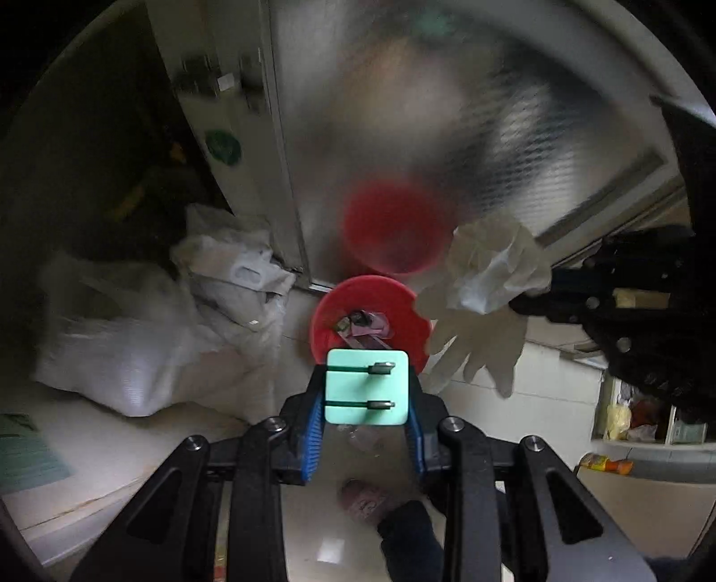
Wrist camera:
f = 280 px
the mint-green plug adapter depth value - 92 mm.
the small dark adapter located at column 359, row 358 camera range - No small dark adapter in this image.
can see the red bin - Yes.
